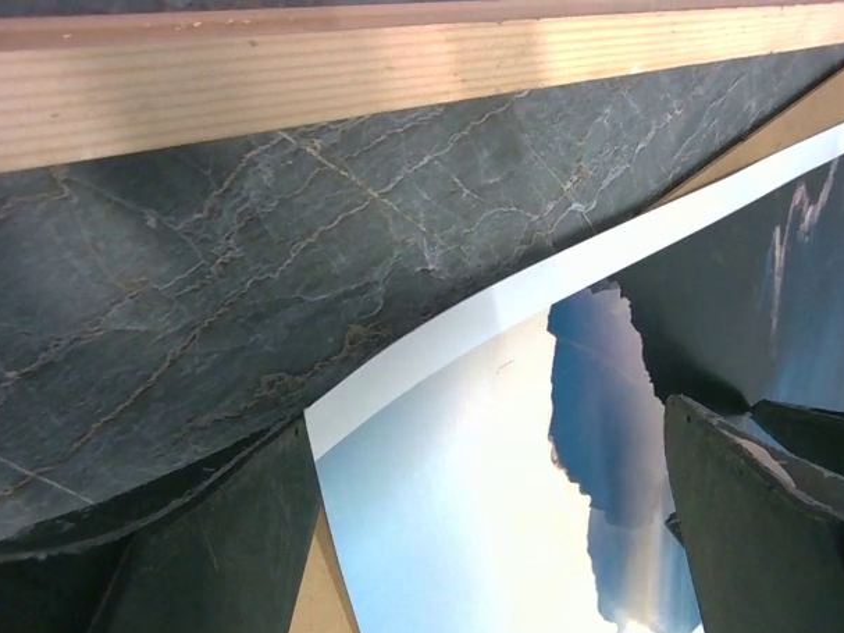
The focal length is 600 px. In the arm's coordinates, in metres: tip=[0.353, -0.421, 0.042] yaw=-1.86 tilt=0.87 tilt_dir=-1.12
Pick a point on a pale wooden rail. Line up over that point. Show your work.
Pale wooden rail: at (31, 91)
Spot straight below the gripper: (427, 377)
Offset right in the picture ≈ -0.077 m
Offset up in the picture ≈ 0.072 m
Picture right, in the arm's axes = (cos(yaw), sin(yaw)) = (cos(-1.86), sin(-1.86)) = (-0.285, -0.958)
Picture up, in the arm's axes = (-sin(yaw), cos(yaw)) = (0.958, -0.285)
Move = offset right × picture right + offset up × picture up = -0.077 × (-0.285, -0.958) + 0.072 × (0.958, -0.285) = (0.091, 0.053) m
Target = tip + move = (0.353, -0.421) + (0.091, 0.053) = (0.444, -0.368) m
Distance to move = √(0.091² + 0.053²) = 0.105 m
Lined up before moving (within 0.02 m)? 0.105 ≥ 0.02, so no
